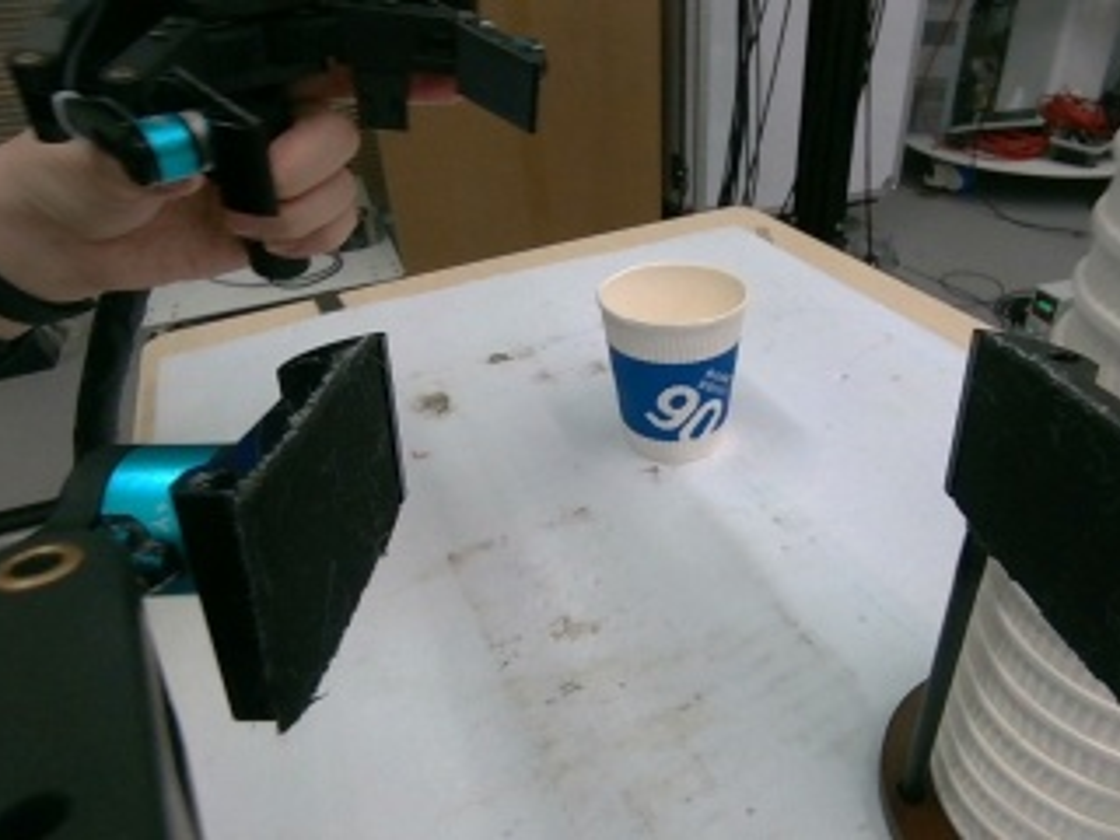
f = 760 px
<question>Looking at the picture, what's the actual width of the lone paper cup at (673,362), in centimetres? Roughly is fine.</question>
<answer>7 centimetres.</answer>
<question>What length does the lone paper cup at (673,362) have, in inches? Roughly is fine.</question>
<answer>4 inches.</answer>
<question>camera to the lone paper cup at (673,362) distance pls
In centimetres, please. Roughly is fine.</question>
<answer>38 centimetres.</answer>
